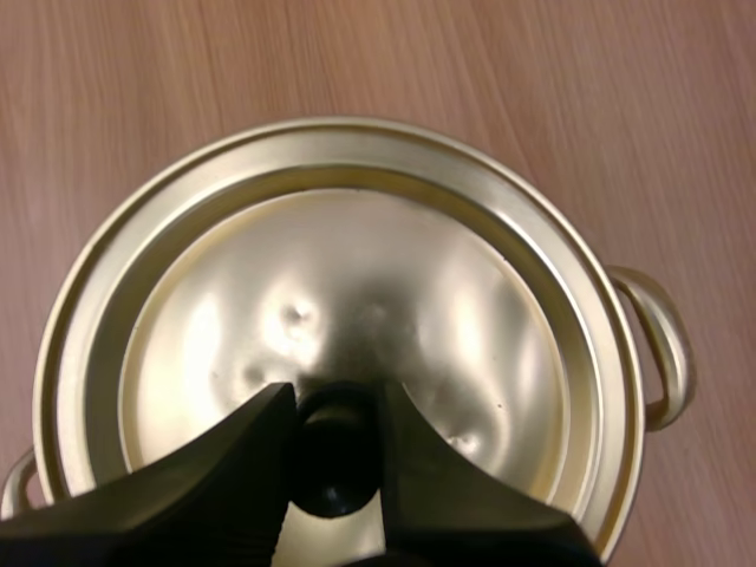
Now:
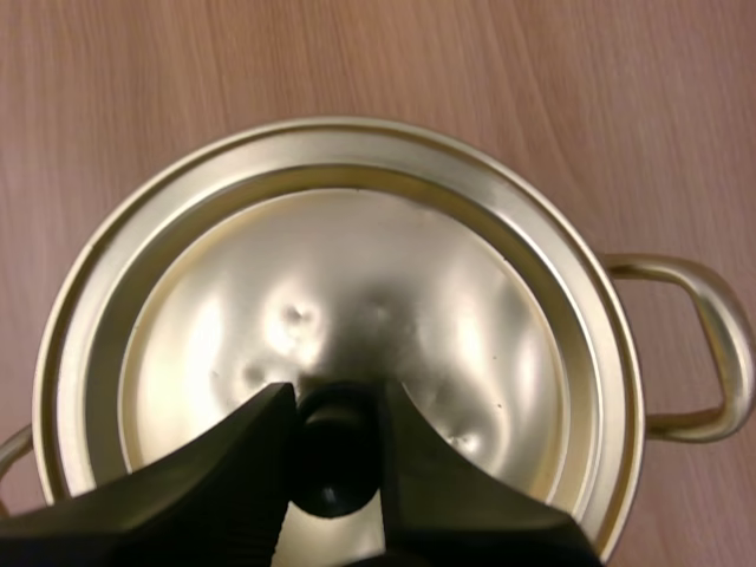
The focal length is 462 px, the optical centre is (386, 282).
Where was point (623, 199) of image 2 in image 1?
[591, 216]
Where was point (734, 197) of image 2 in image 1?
[693, 212]
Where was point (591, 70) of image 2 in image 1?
[556, 101]
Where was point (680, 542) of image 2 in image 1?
[662, 539]
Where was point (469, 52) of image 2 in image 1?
[445, 89]
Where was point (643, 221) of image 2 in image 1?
[610, 236]
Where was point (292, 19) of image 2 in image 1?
[285, 64]
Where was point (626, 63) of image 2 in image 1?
[588, 94]
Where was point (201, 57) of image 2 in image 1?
[204, 100]
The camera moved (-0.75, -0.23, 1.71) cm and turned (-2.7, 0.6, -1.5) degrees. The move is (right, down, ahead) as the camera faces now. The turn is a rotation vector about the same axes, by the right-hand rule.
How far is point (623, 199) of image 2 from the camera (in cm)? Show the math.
In image 1: (591, 216)
Lens distortion: small
Corrected for the turn = (591, 216) rotated by (2.7, -0.6, 1.5) degrees = (589, 199)
Parallax in x = 589 - 623 = -34 px
Pixels from centre = 589 - 386 = 203 px
Depth = (focal length * move right - pixels from centre * move ahead) / parallax = (462 * (-0.75) - 203 * 1.71) / (-34) = (-346.5 - 347.13) / (-34) = -693.63 / (-34) = 20.4 cm
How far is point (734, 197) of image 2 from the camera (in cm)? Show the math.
In image 1: (693, 212)
Lens distortion: small
Corrected for the turn = (693, 212) rotated by (2.7, -0.6, 1.5) degrees = (690, 198)
Parallax in x = 690 - 734 = -44 px
Pixels from centre = 690 - 386 = 304 px
Depth = (focal length * move right - pixels from centre * move ahead) / parallax = (462 * (-0.75) - 304 * 1.71) / (-44) = (-346.5 - 519.84) / (-44) = -866.34 / (-44) = 19.7 cm
